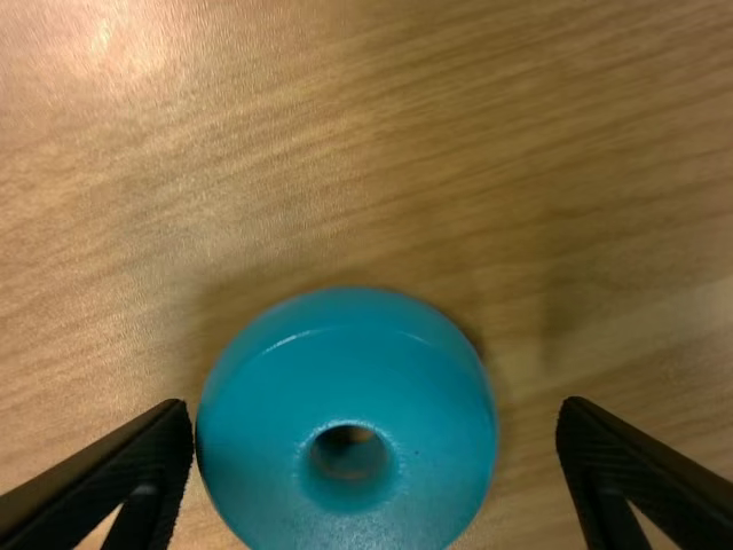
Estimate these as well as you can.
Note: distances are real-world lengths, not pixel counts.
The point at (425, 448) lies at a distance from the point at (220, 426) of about 38 millimetres.
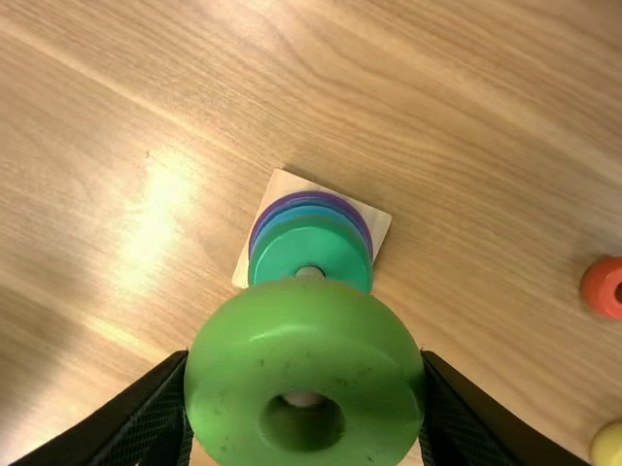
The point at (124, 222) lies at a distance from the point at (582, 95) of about 327 millimetres.
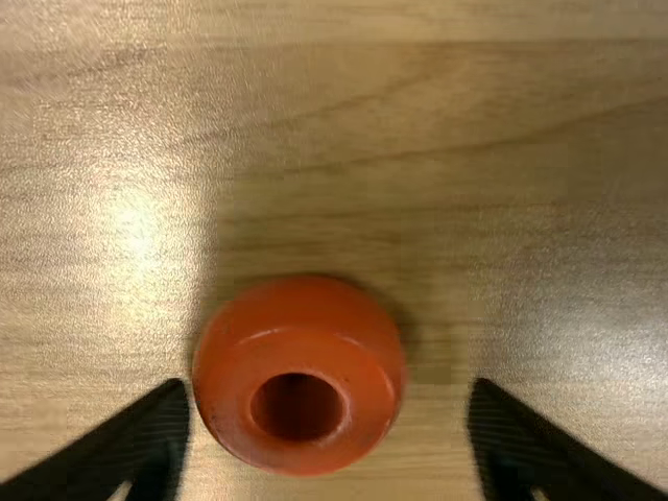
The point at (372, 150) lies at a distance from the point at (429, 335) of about 44 millimetres.
